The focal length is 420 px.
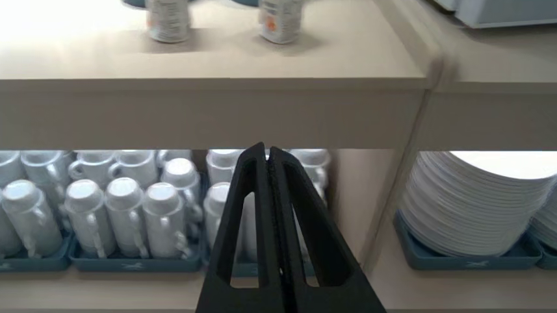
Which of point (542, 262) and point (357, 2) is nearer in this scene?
point (357, 2)

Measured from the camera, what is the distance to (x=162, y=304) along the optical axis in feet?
2.59

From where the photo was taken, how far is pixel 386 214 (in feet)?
2.08

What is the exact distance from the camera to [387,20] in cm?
59.4

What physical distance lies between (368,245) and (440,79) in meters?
0.31

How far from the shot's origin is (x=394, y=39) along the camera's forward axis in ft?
1.80

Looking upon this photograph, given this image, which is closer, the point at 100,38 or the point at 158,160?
the point at 100,38

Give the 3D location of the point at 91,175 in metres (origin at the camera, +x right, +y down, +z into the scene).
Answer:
(-0.365, 0.035, 0.793)

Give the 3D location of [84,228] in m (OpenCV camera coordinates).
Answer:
(-0.373, 0.138, 0.771)

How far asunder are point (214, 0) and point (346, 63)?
0.808 feet

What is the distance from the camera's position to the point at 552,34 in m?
0.59

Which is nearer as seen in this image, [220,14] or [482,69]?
[482,69]

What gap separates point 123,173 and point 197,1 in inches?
14.33

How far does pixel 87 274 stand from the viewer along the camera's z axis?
816 millimetres

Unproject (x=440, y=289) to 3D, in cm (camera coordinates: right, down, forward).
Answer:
(32.0, 26.7, 87.4)

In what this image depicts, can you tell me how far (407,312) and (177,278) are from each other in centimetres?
45.6

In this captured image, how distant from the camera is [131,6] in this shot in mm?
598

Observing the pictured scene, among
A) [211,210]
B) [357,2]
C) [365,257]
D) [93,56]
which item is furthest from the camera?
[211,210]

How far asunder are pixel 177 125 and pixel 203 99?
48 millimetres

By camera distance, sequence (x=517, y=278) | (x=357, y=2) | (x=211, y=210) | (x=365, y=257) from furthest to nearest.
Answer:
(x=517, y=278) > (x=211, y=210) > (x=365, y=257) > (x=357, y=2)

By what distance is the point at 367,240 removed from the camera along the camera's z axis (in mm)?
686

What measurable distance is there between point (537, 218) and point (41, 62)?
3.187ft

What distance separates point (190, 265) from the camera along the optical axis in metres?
0.83
